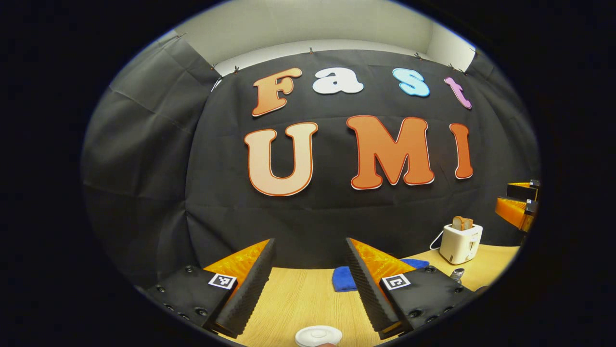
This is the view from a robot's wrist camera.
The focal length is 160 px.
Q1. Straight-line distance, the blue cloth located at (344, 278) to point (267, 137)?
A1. 27.7 inches

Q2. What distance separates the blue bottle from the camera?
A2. I can't find the blue bottle in this picture.

